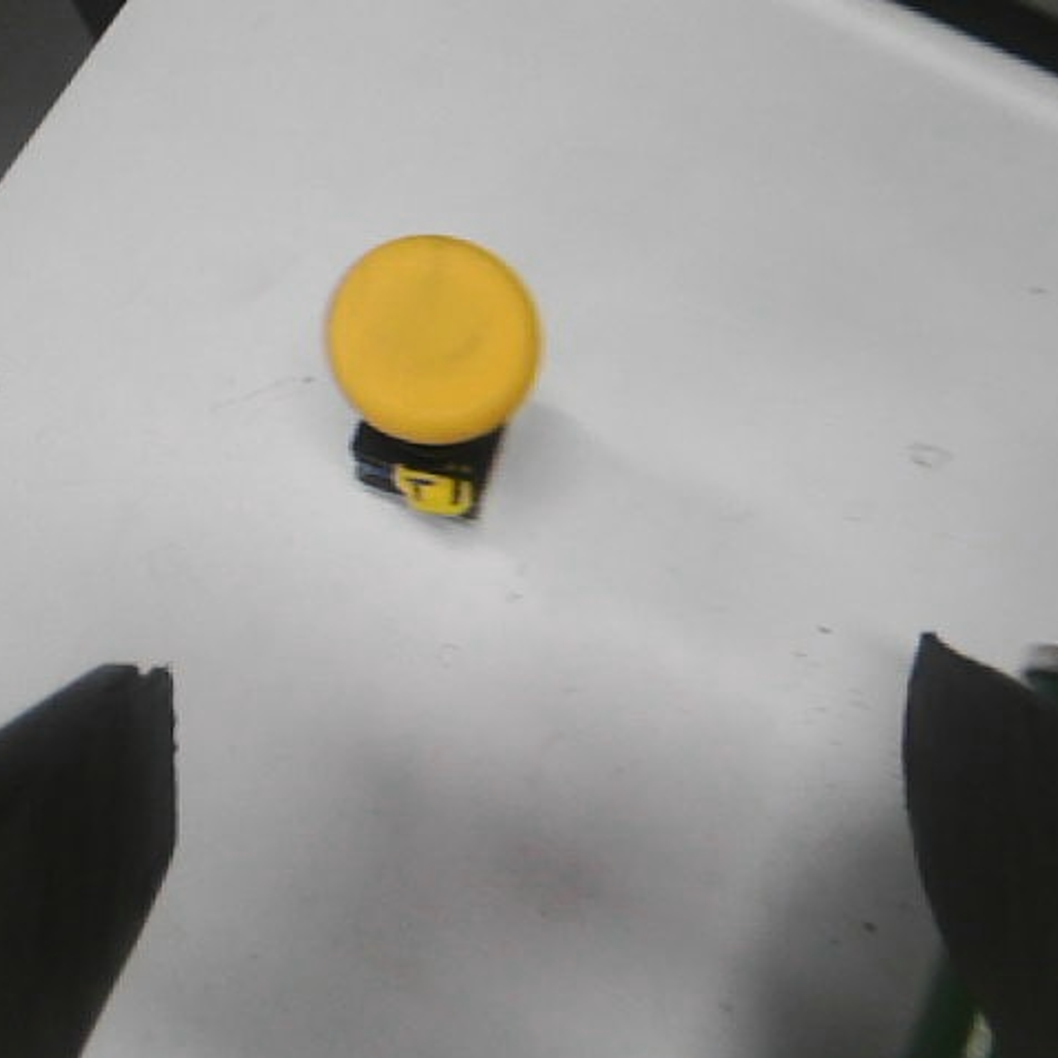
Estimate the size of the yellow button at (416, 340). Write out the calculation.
Physical size: about 3.7 cm
Edge pixels: (329, 340), (540, 340)
Size in pixels = 540 - 329 = 211 px
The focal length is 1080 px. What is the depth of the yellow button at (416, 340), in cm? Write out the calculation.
Distance from the camera = focal length * physical size / size in pixels = 1080 * 3.7 / 211 = 18.9 cm
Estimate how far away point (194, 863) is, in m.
0.230
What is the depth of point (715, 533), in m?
0.256
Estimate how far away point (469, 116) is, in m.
0.280
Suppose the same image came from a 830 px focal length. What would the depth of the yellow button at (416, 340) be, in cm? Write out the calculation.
Distance from the camera = focal length * physical size / size in pixels = 830 * 3.7 / 211 = 14.6 cm
